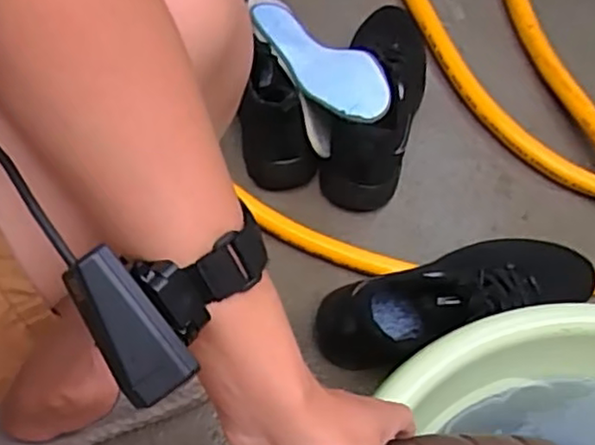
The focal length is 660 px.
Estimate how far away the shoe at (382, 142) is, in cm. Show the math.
Edges: (402, 8), (350, 212)
Real size parallel to the image plane ≈ 26.5 cm
Size in the image = √((402 - 350)² + (212 - 8)²) = 211 px
Depth = focal length × real size / size in the image = 660 × 26.5 / 211 = 82.9 cm
